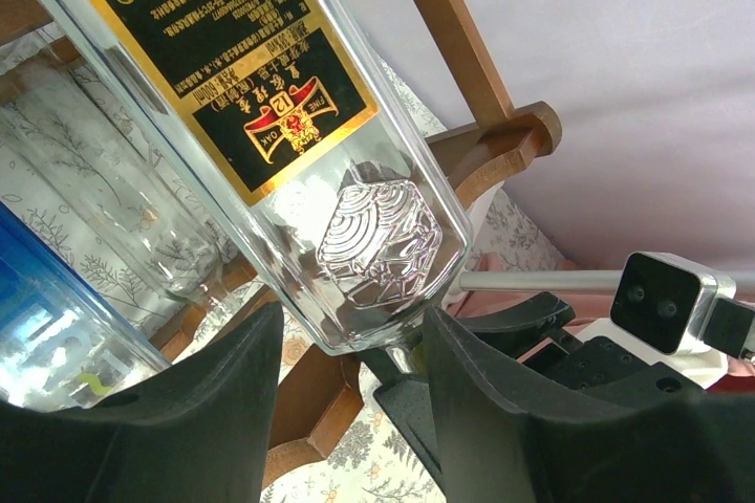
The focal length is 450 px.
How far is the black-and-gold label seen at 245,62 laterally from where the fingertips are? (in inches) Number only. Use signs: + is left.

1.1

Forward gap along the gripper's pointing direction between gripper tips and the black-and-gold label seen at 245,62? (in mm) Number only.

28

